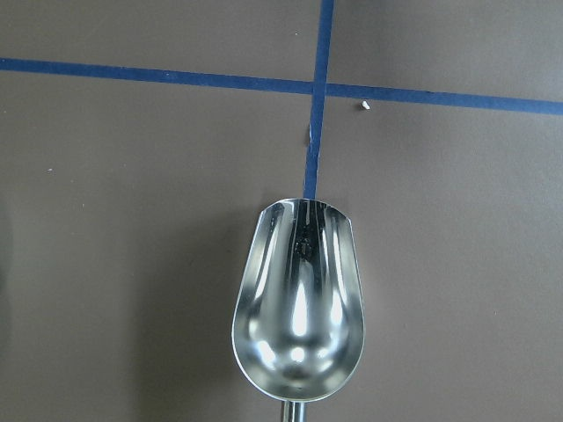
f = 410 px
width of the metal scoop at (299, 308)?
Answer:
3.8 inches.
what length is the metal scoop at (299, 308)
Answer:
6.0 inches.
Find the depth of the metal scoop at (299, 308).
Answer:
12.0 inches.
